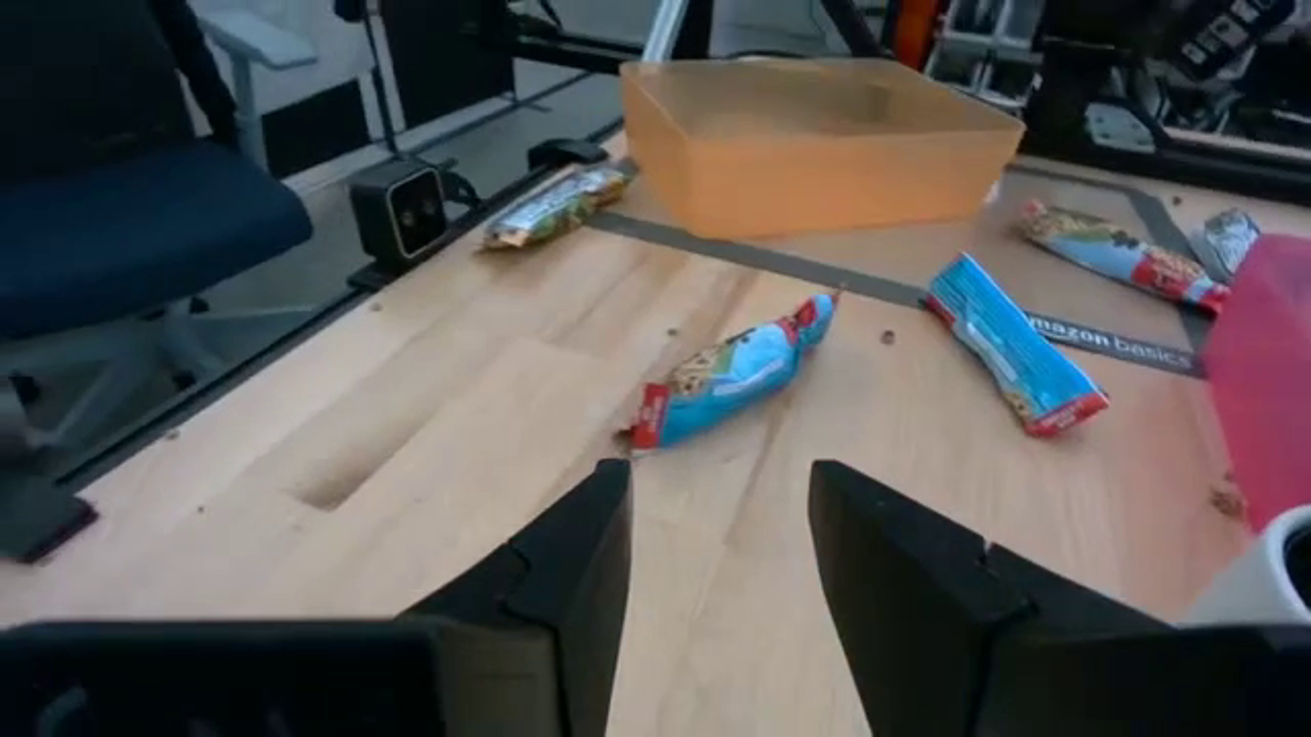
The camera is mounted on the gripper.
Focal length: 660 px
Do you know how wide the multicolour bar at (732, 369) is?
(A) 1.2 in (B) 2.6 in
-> (A) 1.2 in
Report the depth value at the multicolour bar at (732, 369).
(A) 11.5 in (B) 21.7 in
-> (A) 11.5 in
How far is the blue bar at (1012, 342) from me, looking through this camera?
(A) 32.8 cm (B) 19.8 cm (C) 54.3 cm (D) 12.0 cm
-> (A) 32.8 cm
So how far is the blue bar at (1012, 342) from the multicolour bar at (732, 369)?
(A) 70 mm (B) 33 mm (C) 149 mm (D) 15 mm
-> (C) 149 mm
